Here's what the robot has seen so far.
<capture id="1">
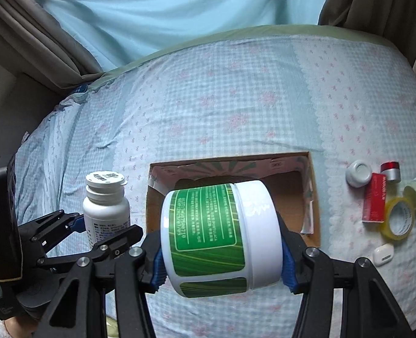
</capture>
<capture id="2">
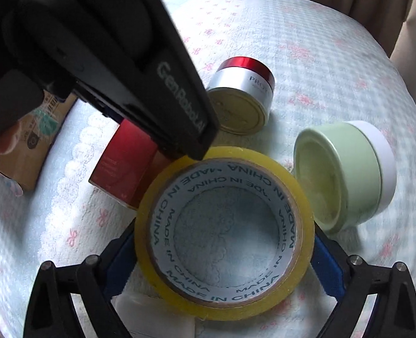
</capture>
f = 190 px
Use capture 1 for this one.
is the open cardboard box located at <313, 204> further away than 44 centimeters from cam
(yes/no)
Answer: no
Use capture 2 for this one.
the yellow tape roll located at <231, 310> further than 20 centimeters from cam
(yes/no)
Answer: no
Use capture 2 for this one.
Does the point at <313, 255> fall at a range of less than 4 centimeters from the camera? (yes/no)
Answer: no
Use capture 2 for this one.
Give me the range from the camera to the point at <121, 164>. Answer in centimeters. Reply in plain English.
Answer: The scene depth at the point at <121, 164> is 10.9 centimeters.
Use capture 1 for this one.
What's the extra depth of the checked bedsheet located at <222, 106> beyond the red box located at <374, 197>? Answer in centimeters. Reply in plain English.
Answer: Compared with the red box located at <374, 197>, the checked bedsheet located at <222, 106> is farther from the lens by 21.4 centimeters.
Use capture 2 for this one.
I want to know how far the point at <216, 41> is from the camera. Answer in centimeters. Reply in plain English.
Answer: The image puts the point at <216, 41> at a depth of 21.0 centimeters.
